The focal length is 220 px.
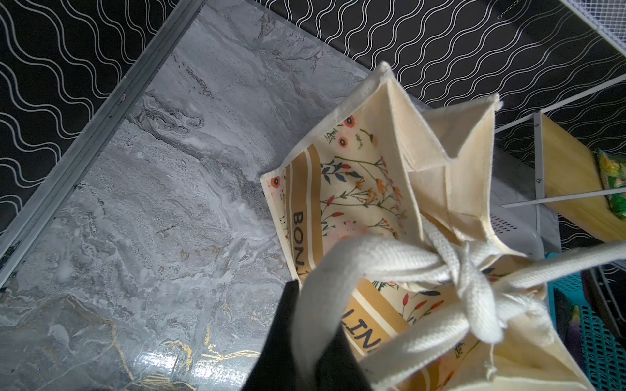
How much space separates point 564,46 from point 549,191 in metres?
0.280

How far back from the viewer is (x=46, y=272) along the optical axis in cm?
28.4

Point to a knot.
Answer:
(470,281)

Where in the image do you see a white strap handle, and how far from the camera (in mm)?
(311,305), 70 mm

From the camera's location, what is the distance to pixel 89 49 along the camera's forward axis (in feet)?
1.086

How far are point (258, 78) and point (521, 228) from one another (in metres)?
0.624

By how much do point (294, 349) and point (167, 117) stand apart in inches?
16.65

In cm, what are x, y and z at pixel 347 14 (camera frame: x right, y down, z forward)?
(9.2, -36.3, 50.5)

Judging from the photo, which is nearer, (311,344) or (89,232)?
(311,344)

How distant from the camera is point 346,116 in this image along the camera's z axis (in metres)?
0.168

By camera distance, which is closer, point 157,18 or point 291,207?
point 291,207

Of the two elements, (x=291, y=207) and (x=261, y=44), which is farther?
(x=261, y=44)

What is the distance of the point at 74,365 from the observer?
0.273m

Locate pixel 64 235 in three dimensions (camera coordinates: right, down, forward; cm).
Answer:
(-33.2, 6.7, 29.9)

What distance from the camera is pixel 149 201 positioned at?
34.1 cm

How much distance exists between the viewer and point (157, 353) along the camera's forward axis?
0.986 feet

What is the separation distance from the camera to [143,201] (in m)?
0.339

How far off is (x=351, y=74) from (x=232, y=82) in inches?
11.31

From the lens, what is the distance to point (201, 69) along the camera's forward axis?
1.385 ft
